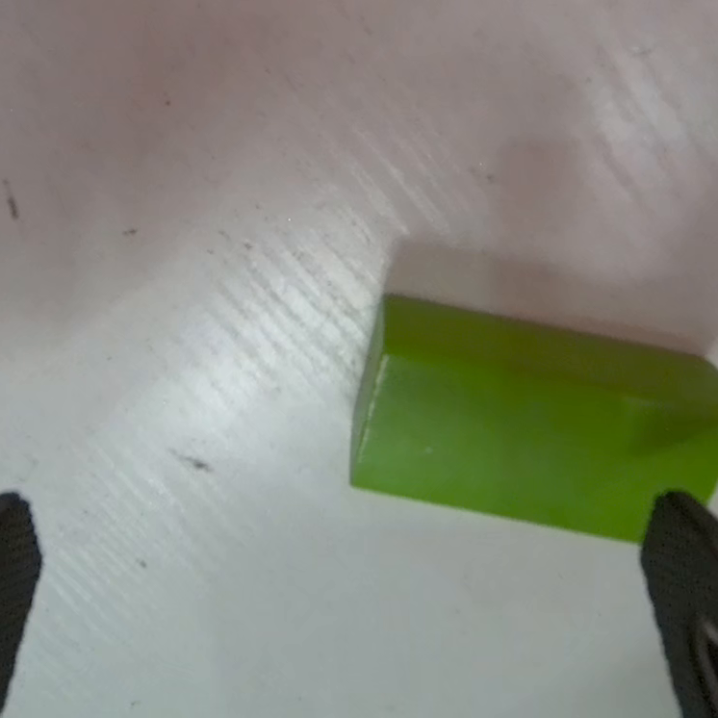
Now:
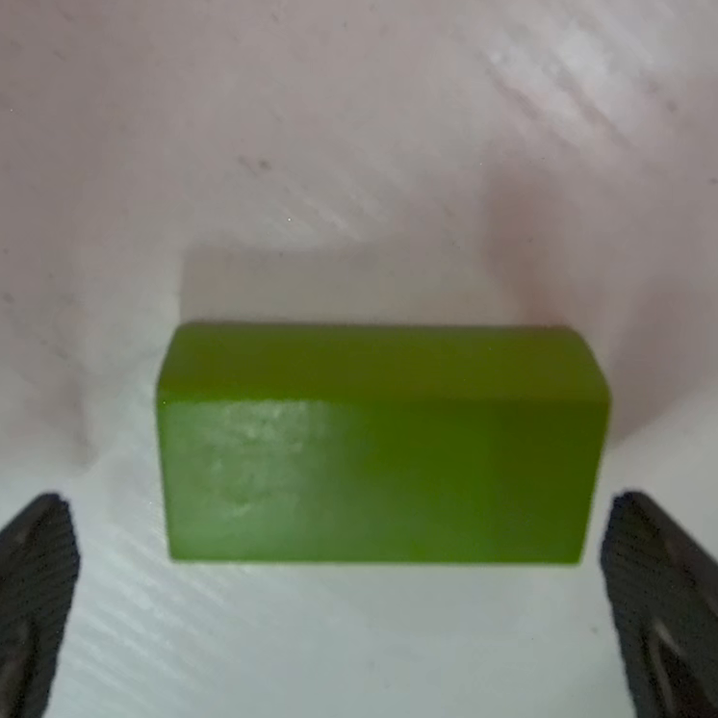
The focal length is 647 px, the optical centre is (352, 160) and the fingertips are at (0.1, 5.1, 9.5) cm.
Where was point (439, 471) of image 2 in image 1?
[586, 451]
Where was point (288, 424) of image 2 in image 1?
[467, 389]
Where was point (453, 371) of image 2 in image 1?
[615, 372]
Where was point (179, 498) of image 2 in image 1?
[369, 432]
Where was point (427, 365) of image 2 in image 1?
[592, 364]
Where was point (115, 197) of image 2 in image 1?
[361, 182]
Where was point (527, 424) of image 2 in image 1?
[667, 426]
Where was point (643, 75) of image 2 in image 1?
out of view
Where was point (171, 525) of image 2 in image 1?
[356, 455]
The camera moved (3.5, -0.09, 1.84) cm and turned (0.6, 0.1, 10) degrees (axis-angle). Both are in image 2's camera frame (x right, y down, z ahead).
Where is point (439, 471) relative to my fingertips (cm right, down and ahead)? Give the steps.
In image 1: (586, 451)
Lens distortion: small
Without the rotation = (586, 451) rotated by (-0.6, -0.1, -10) degrees = (633, 414)
Shift in x = 633 − 439 = 194 px
Pixels from centre = 633 − 352 = 281 px
Depth = (focal length × move right − pixels from centre × move ahead) ÷ shift = (647 × 3.5 − 281 × 1.84) ÷ 194 = (2264.5 − 517.04) ÷ 194 = 1747.46 ÷ 194 = 9.0 cm
Right of the camera ≈ 1.2 cm
Down from the camera ≈ 4.0 cm
Offset = (right, down, depth) − fingertips = (1.2, 4.0, 9.0) − (0.1, 5.1, 9.5) = (1.1, -1.1, -0.5) cm
If I closed now, would that point be between the fingertips? maybe
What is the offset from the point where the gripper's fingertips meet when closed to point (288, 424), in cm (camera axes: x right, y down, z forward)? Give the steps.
In image 1: (467, 389)
Lens distortion: small
Without the rotation = (467, 389) rotated by (-0.6, -0.1, -10) degrees = (505, 373)
Shift in x = 505 − 288 = 217 px
Pixels from centre = 505 − 352 = 153 px
Depth = (focal length × move right − pixels from centre × move ahead) ÷ shift = (647 × 3.5 − 153 × 1.84) ÷ 217 = (2264.5 − 281.52) ÷ 217 = 1982.98 ÷ 217 = 9.1 cm
Right of the camera ≈ -0.9 cm
Down from the camera ≈ 3.5 cm
Offset = (right, down, depth) − fingertips = (-0.9, 3.5, 9.1) − (0.1, 5.1, 9.5) = (-1.0, -1.6, -0.4) cm
If I closed now, would that point be between the fingertips? maybe
